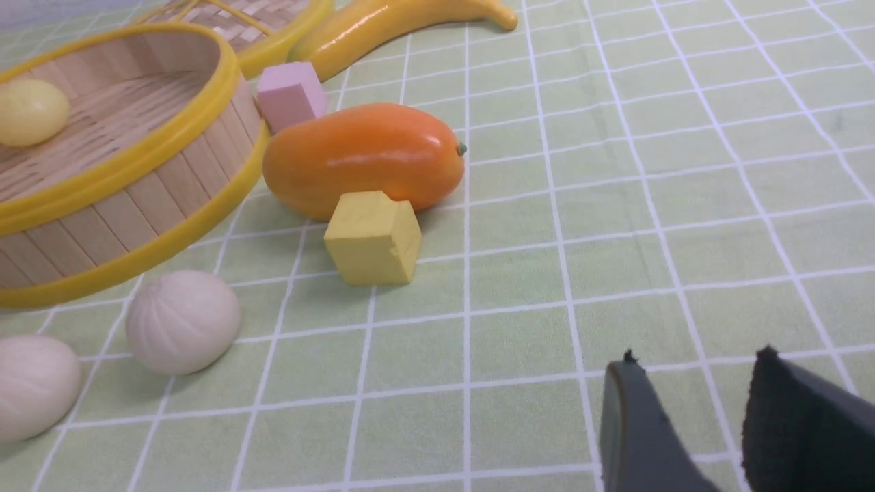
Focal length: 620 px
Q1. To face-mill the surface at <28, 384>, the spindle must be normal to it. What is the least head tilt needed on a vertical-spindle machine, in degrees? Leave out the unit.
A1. 62

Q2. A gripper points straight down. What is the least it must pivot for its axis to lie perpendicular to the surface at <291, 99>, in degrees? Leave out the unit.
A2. 83

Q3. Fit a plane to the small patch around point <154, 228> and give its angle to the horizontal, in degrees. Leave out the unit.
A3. 90

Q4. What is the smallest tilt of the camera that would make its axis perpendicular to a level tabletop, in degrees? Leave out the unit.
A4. 48

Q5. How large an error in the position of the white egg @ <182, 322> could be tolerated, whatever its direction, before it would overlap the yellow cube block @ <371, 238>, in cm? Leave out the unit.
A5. 5.0

